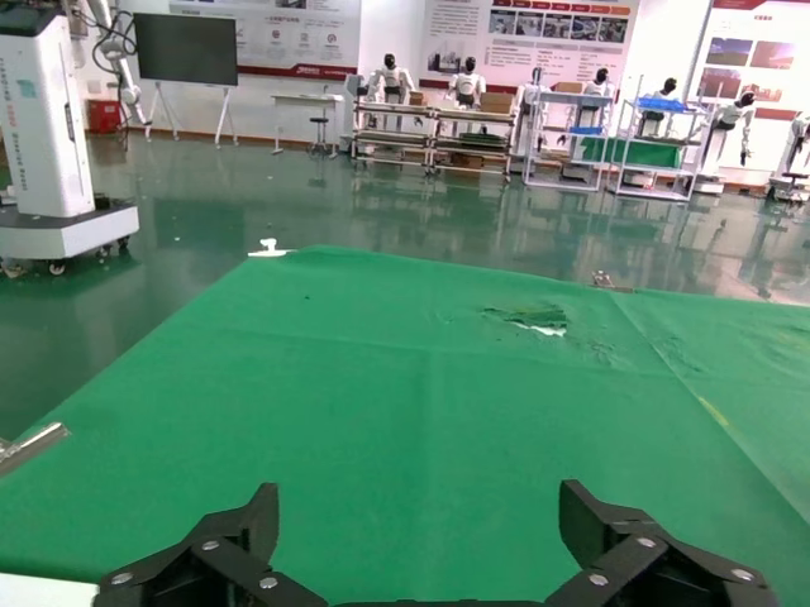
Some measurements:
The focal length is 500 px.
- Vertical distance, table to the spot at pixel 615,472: 0.0 centimetres
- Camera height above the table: 25.0 centimetres
